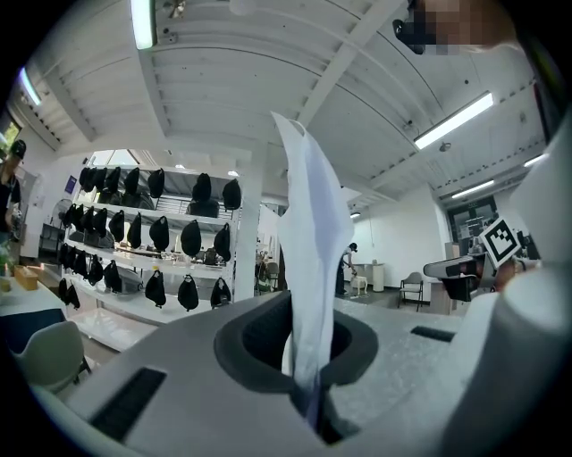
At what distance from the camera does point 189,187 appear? I'd estimate 1.25 m.
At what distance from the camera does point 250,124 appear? I'd estimate 1.54 m.
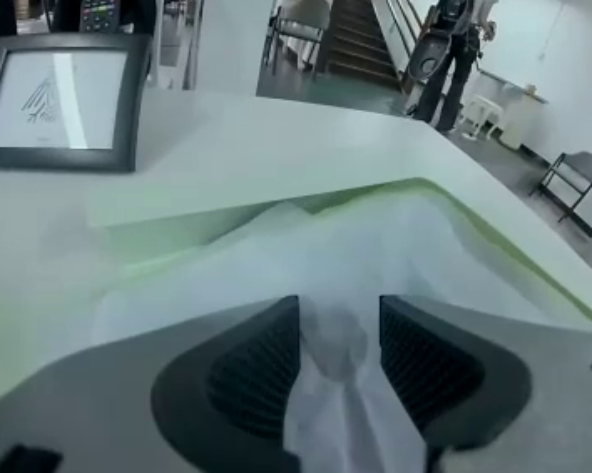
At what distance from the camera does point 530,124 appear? I'd estimate 2.02 m.
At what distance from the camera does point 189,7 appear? I'd estimate 0.59 m.
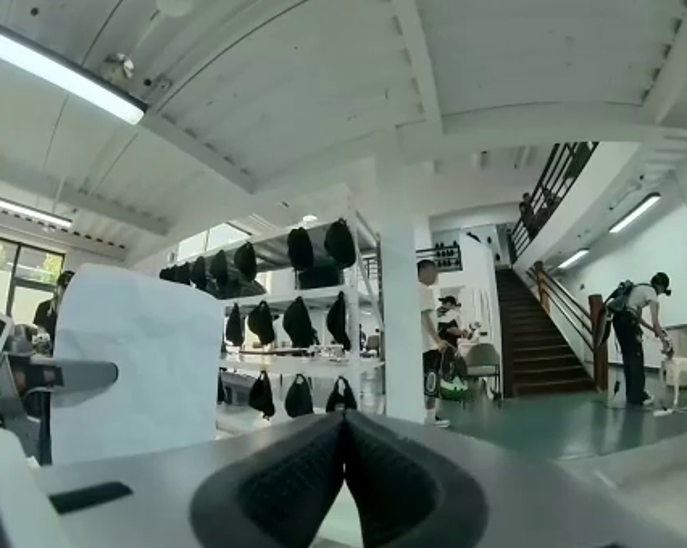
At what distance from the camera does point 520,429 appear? I'd estimate 1.64 m.
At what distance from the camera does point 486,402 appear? I'd estimate 2.52 m.
